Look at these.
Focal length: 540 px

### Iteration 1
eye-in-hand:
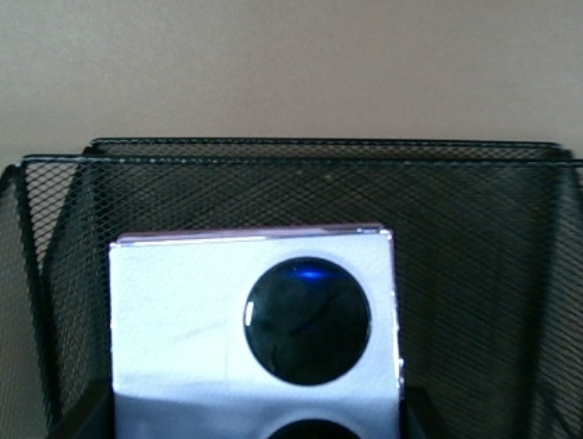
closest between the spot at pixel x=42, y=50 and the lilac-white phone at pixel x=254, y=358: the lilac-white phone at pixel x=254, y=358
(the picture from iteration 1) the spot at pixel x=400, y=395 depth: 0.139 m

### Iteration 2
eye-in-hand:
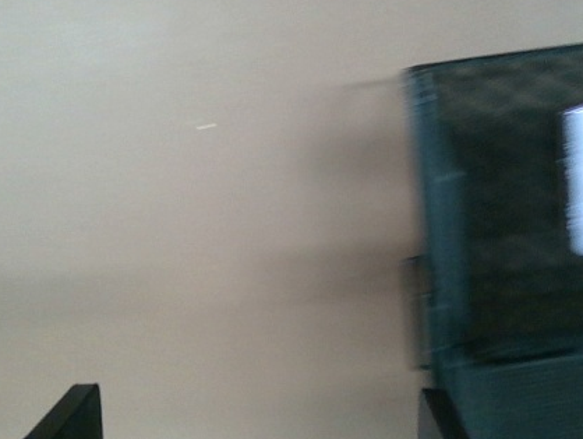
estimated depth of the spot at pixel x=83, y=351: 0.429 m
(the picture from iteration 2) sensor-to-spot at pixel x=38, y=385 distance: 0.439 m

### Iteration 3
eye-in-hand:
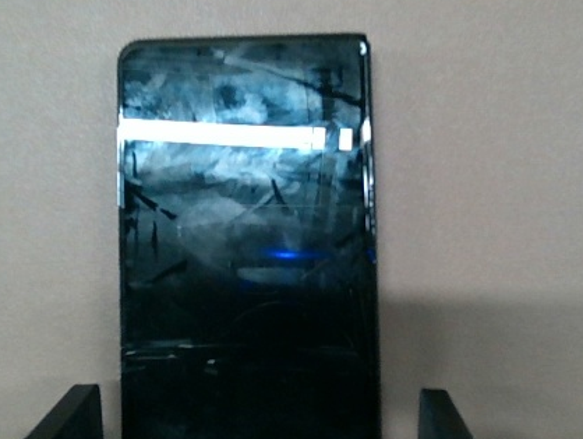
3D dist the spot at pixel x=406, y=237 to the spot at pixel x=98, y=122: 0.099 m

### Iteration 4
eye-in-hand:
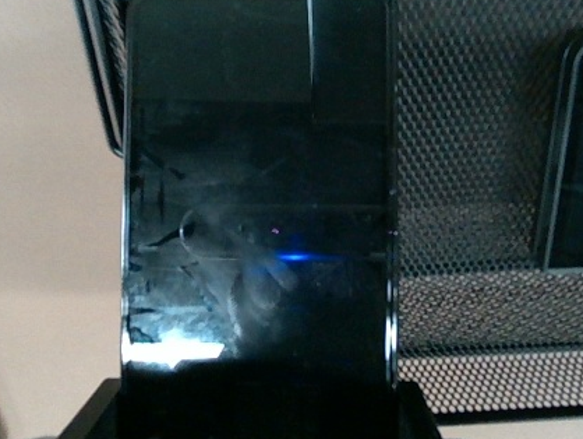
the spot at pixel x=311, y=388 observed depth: 0.137 m
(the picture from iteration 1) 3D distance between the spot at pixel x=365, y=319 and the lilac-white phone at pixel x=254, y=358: 0.030 m
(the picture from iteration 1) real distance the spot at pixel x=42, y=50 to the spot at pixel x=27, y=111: 0.032 m
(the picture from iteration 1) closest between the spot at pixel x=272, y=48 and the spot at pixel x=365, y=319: the spot at pixel x=365, y=319
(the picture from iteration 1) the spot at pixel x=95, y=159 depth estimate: 0.243 m
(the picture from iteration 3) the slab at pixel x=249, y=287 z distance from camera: 0.146 m
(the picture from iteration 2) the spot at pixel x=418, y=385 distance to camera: 0.425 m
